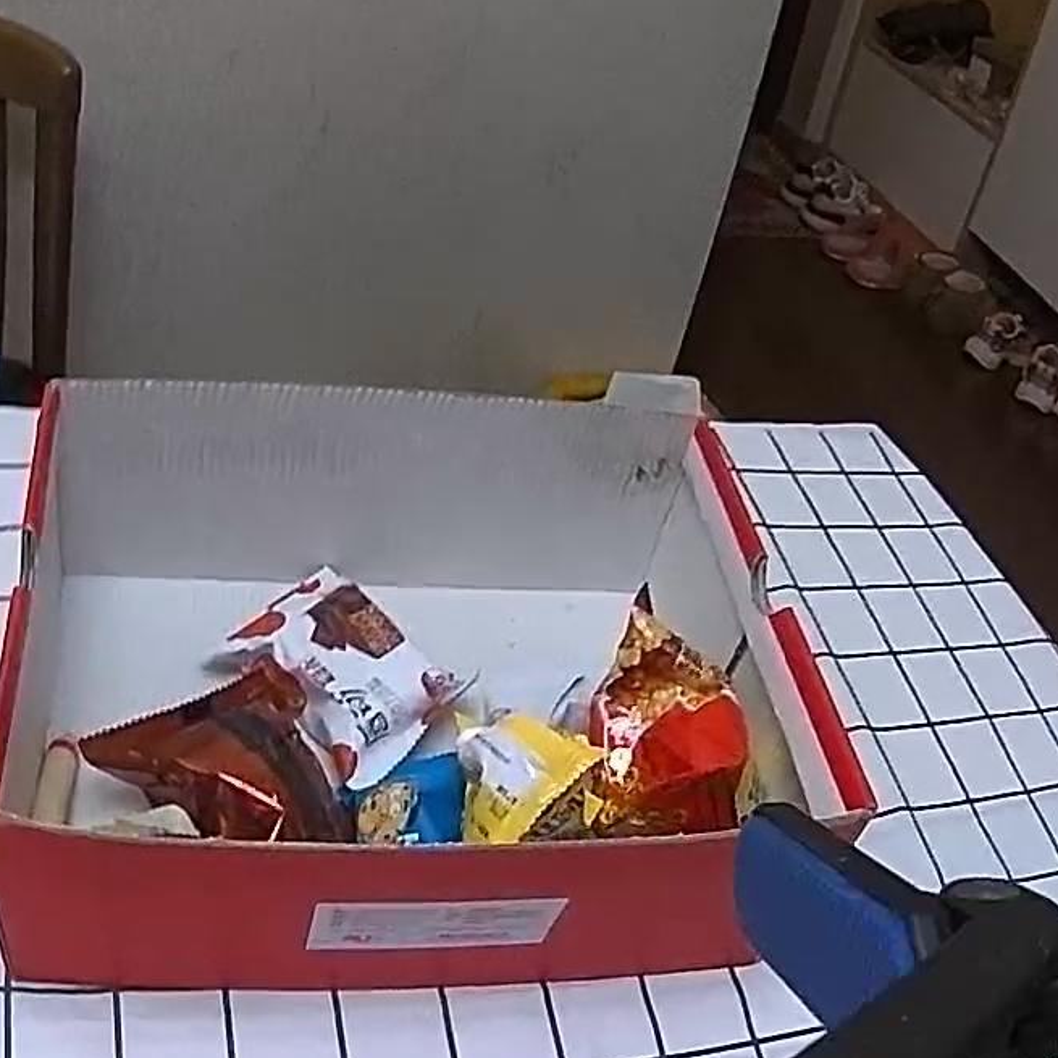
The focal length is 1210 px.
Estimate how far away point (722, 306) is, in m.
2.351
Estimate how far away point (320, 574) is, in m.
0.531
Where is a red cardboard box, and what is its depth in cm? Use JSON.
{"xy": [501, 525], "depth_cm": 53.0}
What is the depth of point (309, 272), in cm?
132.6
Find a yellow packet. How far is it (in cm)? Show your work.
Pixel: (529, 774)
Endpoints: (469, 782), (589, 773)
Apparent size = sqrt((589 - 469)**2 + (782 - 773)**2) = 120 px
Actual size ~ 3.9 cm
Depth = focal length * actual size / apparent size = 1210 * 3.9 / 120 = 39.3 cm
